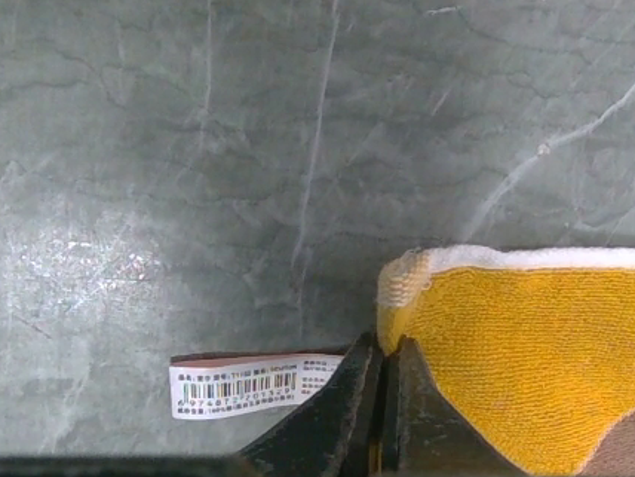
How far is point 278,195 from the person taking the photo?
0.462 feet

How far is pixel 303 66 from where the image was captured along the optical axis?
5.16 inches

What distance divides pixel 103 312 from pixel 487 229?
89 mm

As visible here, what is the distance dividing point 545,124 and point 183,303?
91 mm

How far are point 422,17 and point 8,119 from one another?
81 millimetres

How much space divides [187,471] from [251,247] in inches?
4.34

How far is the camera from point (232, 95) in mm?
132

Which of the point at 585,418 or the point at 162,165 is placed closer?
the point at 162,165

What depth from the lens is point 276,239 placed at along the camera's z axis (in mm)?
145

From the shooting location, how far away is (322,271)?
149 mm

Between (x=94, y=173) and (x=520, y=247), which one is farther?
(x=520, y=247)

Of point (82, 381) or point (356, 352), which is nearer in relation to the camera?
point (356, 352)

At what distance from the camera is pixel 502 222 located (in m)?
0.151

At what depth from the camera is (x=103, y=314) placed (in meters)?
0.146

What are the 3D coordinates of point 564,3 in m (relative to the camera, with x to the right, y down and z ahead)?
(0.053, -0.050, 0.133)

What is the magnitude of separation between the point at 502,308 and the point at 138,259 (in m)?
0.088

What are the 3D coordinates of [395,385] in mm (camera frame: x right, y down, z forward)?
(14, 25, 108)

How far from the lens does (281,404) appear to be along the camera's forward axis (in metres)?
0.162

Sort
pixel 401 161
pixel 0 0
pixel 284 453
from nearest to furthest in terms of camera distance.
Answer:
pixel 284 453, pixel 0 0, pixel 401 161

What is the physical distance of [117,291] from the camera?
0.474 feet

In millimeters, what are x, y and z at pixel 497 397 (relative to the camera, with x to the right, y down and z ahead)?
(50, 44, 172)

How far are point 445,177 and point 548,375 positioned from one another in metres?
0.069

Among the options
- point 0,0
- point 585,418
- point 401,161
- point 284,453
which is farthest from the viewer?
point 585,418
